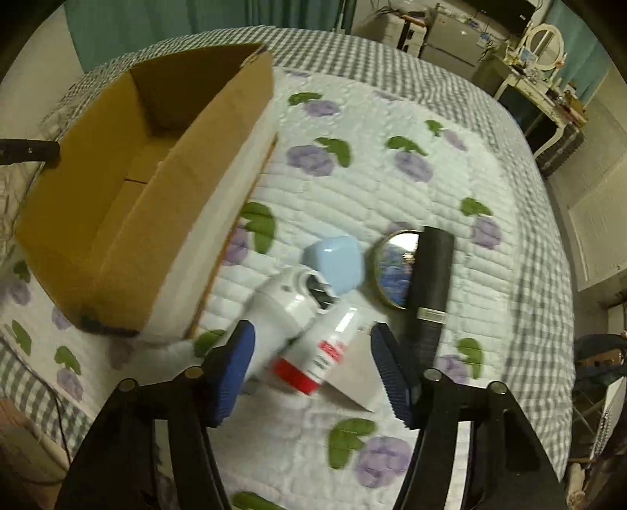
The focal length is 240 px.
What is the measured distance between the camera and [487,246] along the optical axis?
216mm

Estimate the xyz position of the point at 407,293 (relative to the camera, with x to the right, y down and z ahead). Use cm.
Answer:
(7.8, 2.7, 18.7)

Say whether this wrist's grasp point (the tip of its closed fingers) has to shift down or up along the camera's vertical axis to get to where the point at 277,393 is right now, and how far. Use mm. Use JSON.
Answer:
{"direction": "down", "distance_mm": 66}

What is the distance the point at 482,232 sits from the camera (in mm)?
220

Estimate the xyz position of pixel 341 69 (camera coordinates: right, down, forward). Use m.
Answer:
(0.045, -0.313, 0.294)

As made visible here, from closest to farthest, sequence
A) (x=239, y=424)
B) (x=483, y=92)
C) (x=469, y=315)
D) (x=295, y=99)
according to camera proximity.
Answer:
(x=239, y=424) → (x=469, y=315) → (x=295, y=99) → (x=483, y=92)

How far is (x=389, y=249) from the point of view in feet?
0.652

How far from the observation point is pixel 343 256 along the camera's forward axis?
7.68 inches

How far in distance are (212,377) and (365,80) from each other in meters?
0.406

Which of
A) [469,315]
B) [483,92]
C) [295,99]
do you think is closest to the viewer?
[469,315]

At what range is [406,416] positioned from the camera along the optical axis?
6.7 cm

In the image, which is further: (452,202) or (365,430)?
(452,202)

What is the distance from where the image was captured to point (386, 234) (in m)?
0.206

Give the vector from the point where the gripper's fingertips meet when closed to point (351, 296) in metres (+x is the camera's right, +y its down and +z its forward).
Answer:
(0.030, -0.008, 0.063)

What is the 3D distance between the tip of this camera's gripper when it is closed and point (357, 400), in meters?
0.082

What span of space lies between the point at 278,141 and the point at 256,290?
15.5cm

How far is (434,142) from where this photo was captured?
0.251 meters

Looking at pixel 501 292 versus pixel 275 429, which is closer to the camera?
pixel 275 429

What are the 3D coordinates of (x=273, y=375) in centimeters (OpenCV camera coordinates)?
(-3.1, 8.8, 16.9)

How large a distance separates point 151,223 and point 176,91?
0.184m

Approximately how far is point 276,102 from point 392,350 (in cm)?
29.5

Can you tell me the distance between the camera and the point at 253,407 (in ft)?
0.526

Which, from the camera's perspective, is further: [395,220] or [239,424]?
[395,220]

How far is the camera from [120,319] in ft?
0.296

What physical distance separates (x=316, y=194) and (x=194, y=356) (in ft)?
0.579

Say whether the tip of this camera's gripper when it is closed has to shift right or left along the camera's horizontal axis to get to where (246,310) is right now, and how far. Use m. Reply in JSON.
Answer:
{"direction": "left", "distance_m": 0.052}

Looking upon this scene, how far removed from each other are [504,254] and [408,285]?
0.152 meters
